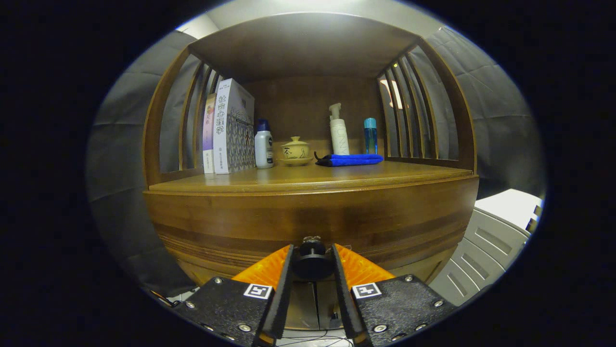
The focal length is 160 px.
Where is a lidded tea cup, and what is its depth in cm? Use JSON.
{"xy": [296, 151], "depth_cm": 36.7}
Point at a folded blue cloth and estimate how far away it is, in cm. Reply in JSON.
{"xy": [351, 159], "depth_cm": 32.9}
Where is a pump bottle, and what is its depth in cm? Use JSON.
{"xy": [339, 133], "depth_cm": 40.1}
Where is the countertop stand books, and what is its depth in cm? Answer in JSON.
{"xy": [228, 127], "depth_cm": 27.4}
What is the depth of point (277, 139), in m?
0.479
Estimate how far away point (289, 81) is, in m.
0.445
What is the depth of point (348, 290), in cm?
6.6
